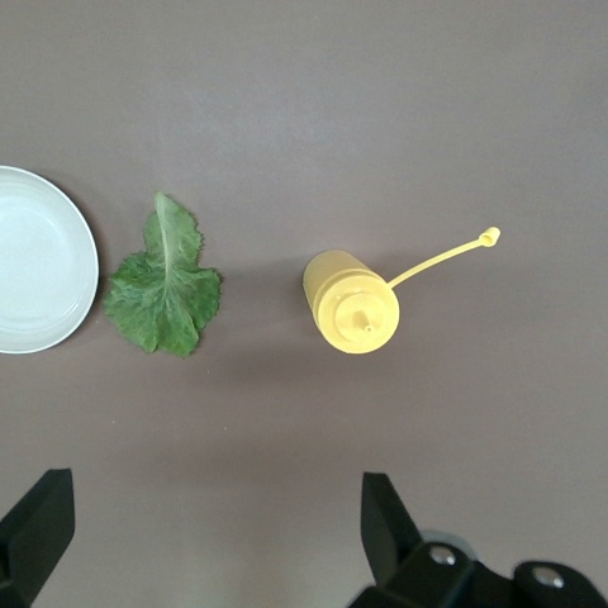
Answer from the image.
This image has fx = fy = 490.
### how far the yellow squeeze bottle from gripper fingers
Reply in plain English.
My estimate: 22.0 cm.

### how far the green lettuce leaf from gripper fingers
Reply in plain English.
My estimate: 37.2 cm.

